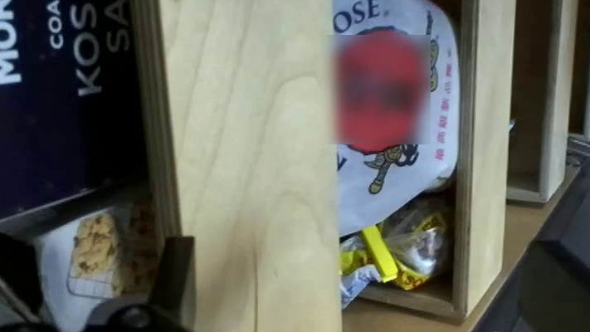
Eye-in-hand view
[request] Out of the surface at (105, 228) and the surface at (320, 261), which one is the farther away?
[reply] the surface at (320, 261)
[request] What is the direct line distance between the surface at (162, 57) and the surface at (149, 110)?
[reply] about 1.7 cm
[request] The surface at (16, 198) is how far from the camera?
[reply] about 17.9 cm
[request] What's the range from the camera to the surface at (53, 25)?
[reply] about 18.5 cm
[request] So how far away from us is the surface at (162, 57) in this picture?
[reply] about 17.4 cm
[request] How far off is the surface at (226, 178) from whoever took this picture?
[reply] about 20.3 cm
